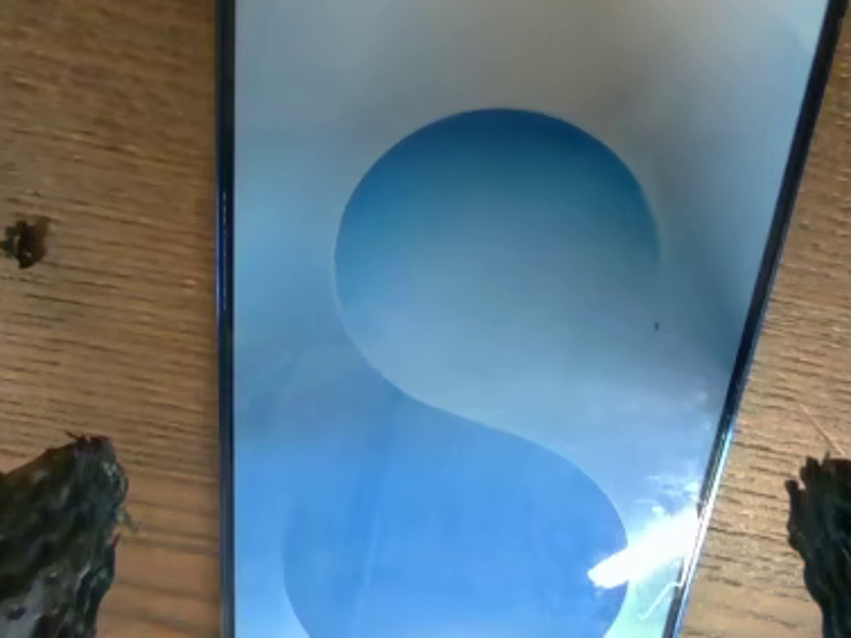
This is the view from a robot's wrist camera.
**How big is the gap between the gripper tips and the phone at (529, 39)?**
5.9 centimeters.

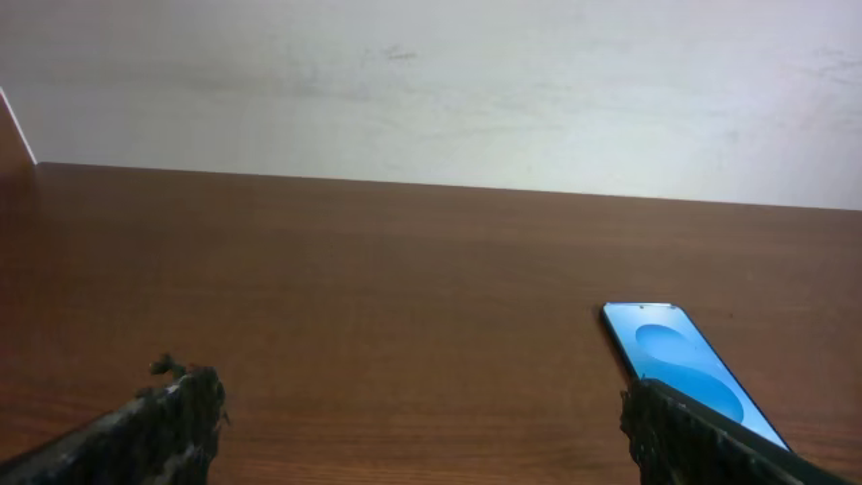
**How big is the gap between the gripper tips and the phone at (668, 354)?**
31.8 centimeters.

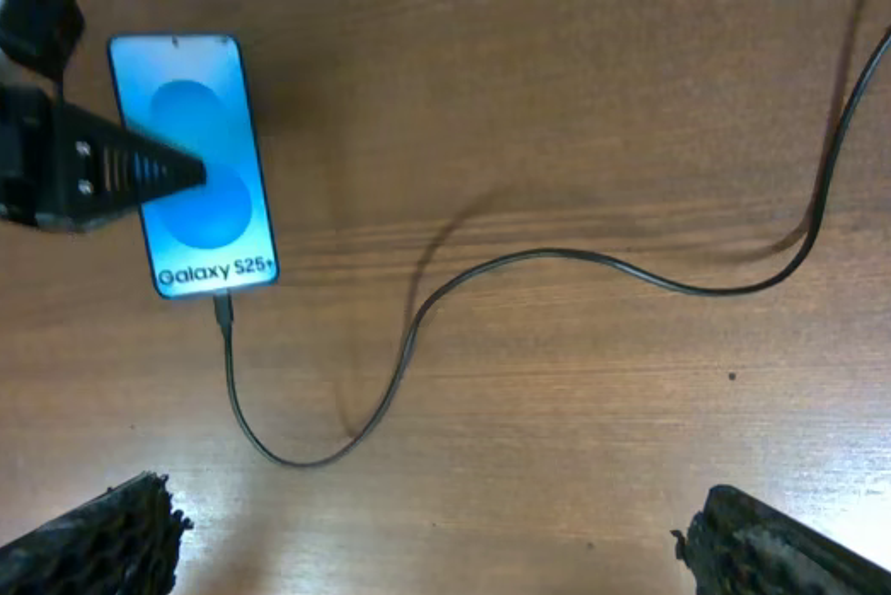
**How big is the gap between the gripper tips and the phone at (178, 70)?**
34.3 centimeters.

